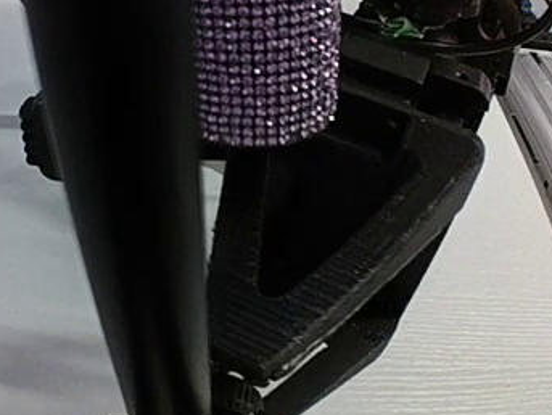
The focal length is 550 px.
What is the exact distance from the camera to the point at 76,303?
1.001 ft

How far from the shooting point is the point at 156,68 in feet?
0.121

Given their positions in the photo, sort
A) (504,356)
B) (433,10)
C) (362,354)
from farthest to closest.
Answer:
(504,356)
(433,10)
(362,354)

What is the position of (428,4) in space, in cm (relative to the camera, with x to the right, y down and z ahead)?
(5.9, -7.4, 19.1)

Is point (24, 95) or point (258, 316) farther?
point (24, 95)

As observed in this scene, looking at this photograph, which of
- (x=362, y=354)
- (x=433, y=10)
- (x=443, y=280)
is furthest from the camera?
(x=443, y=280)

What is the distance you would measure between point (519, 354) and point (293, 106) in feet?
0.899

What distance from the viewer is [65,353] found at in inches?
11.03

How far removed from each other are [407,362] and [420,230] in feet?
0.634

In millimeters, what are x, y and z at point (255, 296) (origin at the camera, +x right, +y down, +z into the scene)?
(-4, 17, 105)

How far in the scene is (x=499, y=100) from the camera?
0.488 meters

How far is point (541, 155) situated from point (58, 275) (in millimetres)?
381

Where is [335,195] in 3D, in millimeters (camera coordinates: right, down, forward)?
(15, -3, 138)

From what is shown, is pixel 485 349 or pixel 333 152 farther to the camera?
pixel 485 349

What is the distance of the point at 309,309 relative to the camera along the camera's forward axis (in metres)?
0.105

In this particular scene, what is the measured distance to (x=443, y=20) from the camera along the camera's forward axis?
19.5cm

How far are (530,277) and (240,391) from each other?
0.971 feet

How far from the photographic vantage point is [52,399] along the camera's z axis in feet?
0.850

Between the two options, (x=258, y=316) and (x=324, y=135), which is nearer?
(x=258, y=316)

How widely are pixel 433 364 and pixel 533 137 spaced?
0.821 feet

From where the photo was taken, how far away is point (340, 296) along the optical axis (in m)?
0.108

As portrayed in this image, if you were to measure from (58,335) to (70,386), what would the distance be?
0.116 ft

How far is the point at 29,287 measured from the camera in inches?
12.23
